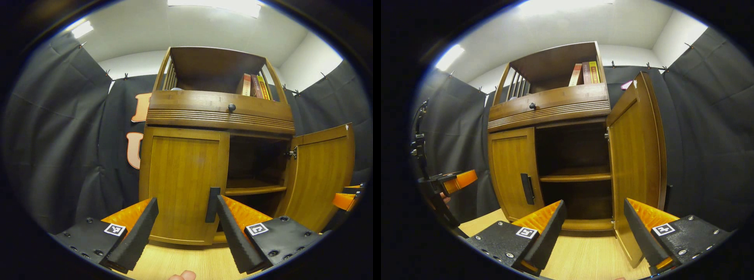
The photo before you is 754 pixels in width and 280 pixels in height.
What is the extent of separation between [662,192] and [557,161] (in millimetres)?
752

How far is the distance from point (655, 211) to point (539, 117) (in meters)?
0.476

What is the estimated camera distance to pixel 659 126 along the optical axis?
113 millimetres

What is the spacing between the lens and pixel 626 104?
197mm

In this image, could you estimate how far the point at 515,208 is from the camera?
0.487m

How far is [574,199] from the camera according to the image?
30.49 inches

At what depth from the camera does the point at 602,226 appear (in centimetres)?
43.1

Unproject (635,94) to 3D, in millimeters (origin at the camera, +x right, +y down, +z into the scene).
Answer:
(97, -78, 151)

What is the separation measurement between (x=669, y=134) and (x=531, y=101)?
3.293 feet

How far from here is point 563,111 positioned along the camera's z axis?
1.477 ft

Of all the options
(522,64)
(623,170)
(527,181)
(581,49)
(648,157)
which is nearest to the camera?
(648,157)

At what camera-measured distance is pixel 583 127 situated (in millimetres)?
535

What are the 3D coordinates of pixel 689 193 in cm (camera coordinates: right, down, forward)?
(99.9, 51.8, 55.8)

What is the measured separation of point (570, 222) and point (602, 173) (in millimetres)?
351

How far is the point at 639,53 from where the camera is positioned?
97.8 cm

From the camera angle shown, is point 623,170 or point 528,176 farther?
point 528,176

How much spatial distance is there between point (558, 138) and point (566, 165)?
21.8 cm

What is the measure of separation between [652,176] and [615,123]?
20.4cm

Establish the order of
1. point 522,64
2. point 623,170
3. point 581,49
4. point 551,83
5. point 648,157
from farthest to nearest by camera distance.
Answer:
point 551,83, point 522,64, point 581,49, point 623,170, point 648,157

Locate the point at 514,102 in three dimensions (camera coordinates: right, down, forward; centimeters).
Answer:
(-25.1, -19.4, 51.9)

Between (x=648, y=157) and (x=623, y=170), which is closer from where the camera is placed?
(x=648, y=157)

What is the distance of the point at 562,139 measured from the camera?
837 mm

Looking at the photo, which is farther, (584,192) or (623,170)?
(584,192)
